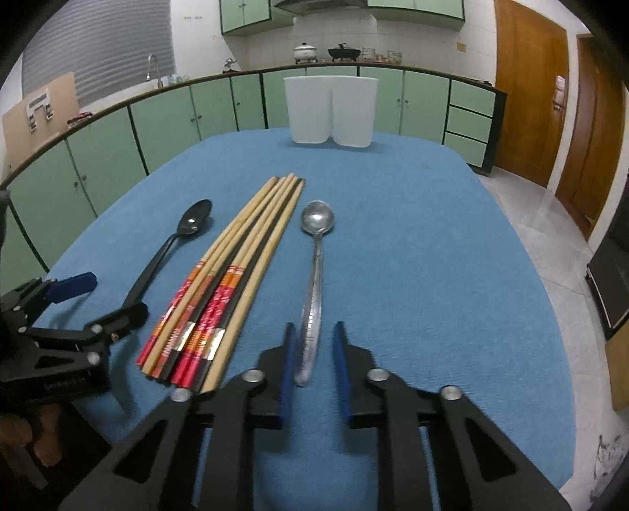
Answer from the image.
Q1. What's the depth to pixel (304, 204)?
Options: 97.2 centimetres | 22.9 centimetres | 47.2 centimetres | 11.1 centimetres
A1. 22.9 centimetres

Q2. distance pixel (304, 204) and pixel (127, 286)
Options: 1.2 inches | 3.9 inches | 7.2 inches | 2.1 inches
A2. 7.2 inches

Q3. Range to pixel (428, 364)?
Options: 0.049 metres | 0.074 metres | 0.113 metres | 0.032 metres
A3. 0.113 metres

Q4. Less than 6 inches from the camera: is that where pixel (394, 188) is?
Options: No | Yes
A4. No

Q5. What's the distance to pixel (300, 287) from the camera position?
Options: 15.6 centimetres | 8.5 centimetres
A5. 15.6 centimetres

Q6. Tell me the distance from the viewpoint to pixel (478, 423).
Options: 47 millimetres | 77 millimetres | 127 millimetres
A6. 47 millimetres

